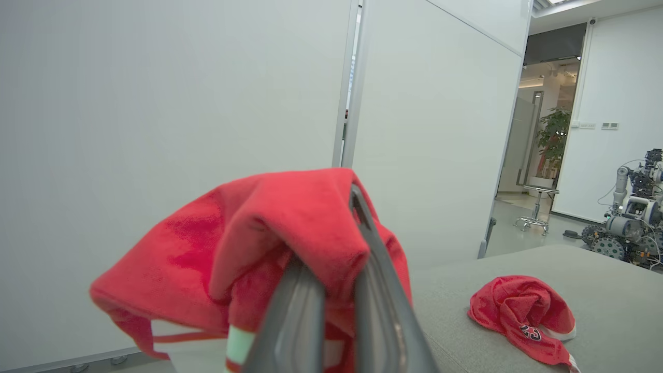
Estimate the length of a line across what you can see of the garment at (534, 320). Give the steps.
Actual size ~ 12.0 cm
Opposite edges: (517, 347), (554, 290)
Size in the image = sqrt((554 - 517)**2 + (347 - 290)**2) = 68 px
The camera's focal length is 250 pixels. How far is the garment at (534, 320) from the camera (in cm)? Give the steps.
Distance = focal length * actual size / size in the image = 250 * 12.0 / 68 = 44.1 cm
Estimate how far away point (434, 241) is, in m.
1.189
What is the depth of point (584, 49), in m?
2.916
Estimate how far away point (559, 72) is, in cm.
356.4
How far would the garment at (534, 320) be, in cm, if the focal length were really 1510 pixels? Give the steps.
Distance = focal length * actual size / size in the image = 1510 * 12.0 / 68 = 266.5 cm
